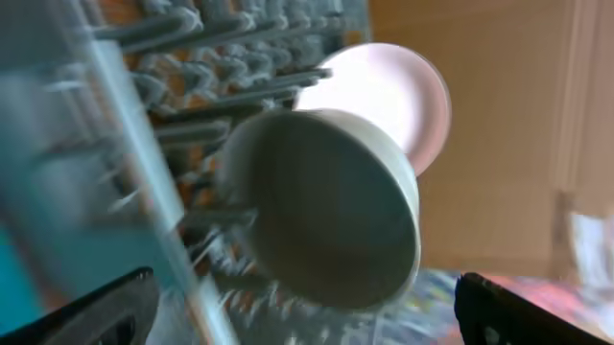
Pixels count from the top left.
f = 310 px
Is the spot at 361,98 or the spot at 265,140 the nearer one? Tell me briefly.
The nearer one is the spot at 265,140.

Is the spot at 484,271 or the spot at 385,17 the nearer one? Tell me briefly.
The nearer one is the spot at 385,17.

Is the spot at 455,45 or the spot at 500,247 the nearer one? Tell me briefly.
The nearer one is the spot at 455,45.

How distant is the spot at 484,271 from the spot at 385,17? Tell me briefly.
roughly 25 inches

Estimate how far from the lens the spot at 492,310 is. Tell me briefly.
It's roughly 3 inches from the lens.

